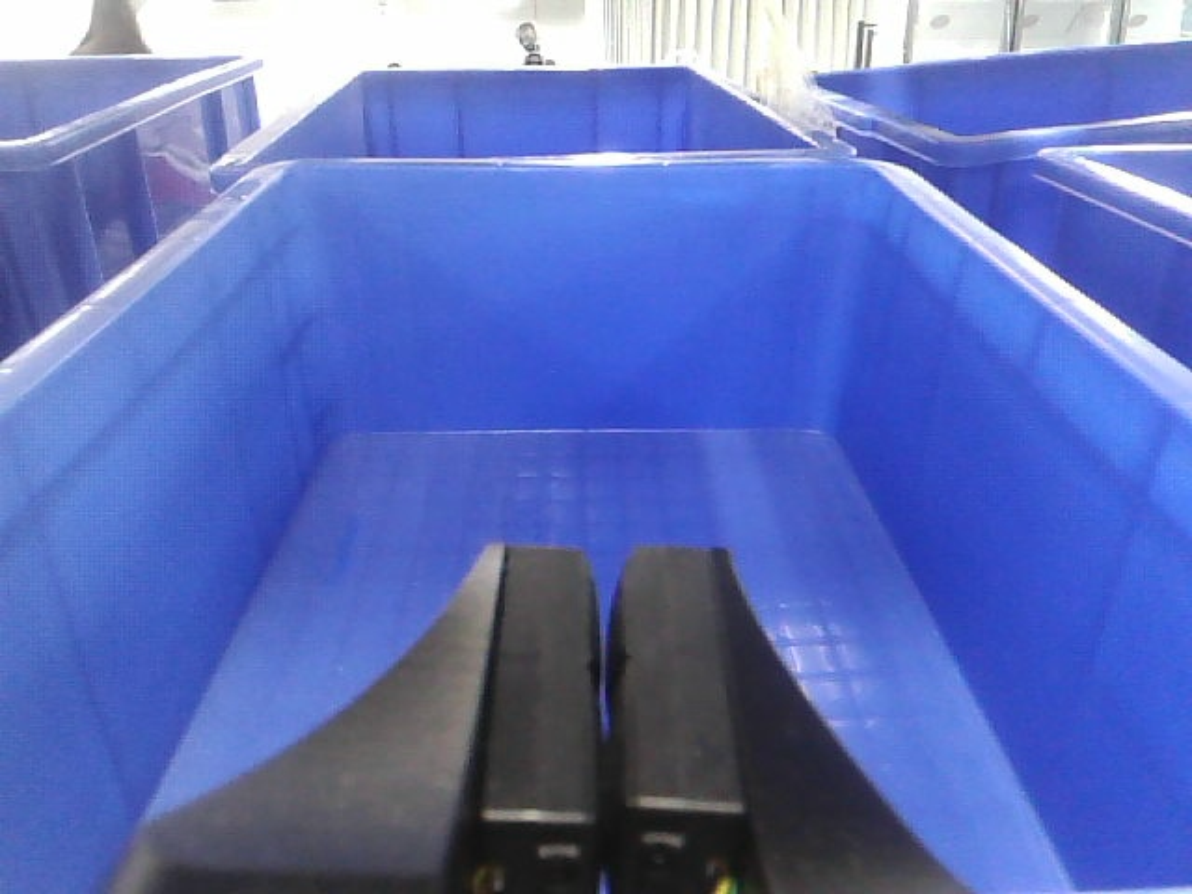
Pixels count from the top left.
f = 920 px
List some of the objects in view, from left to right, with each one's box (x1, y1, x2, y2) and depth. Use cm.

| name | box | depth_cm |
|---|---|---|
| blue plastic bin | [0, 56, 259, 356] | 63.2 |
| blue plastic bin | [0, 160, 1192, 892] | 40.6 |
| blue plastic bin | [212, 67, 853, 190] | 88.5 |
| blue plastic bin | [820, 41, 1192, 220] | 89.5 |
| blue plastic bin | [1004, 145, 1192, 367] | 46.6 |

